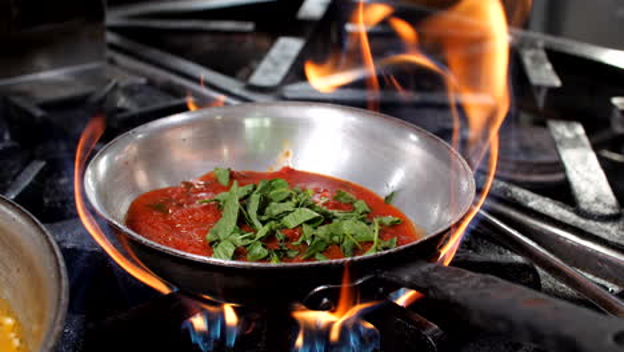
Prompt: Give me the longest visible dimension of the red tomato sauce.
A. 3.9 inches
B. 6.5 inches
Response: B. 6.5 inches

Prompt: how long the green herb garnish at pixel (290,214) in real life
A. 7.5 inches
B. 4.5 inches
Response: B. 4.5 inches

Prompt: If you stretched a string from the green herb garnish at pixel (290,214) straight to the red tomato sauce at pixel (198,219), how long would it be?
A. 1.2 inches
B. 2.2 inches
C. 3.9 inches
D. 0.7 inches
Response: B. 2.2 inches

